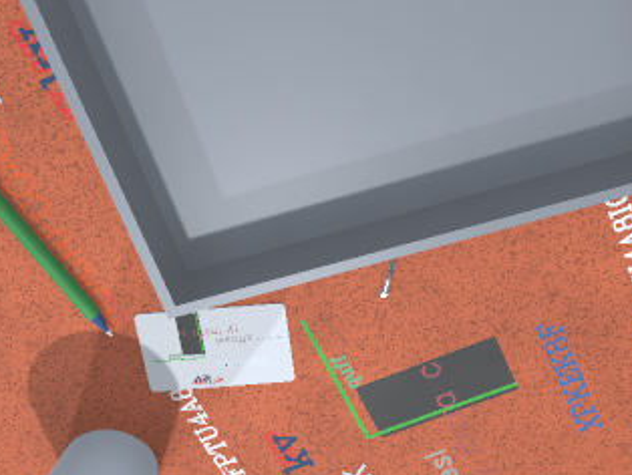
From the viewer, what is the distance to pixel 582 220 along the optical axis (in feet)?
1.456

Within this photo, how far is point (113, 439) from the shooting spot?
51.3 cm

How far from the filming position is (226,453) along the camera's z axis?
52.7 cm

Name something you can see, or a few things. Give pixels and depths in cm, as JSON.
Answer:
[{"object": "card", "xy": [216, 347], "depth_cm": 49.0}, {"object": "pen", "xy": [19, 228], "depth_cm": 45.1}]

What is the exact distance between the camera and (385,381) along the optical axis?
19.59 inches

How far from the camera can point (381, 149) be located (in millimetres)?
427

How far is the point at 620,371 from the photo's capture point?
1.601ft

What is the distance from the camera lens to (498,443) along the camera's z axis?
516mm
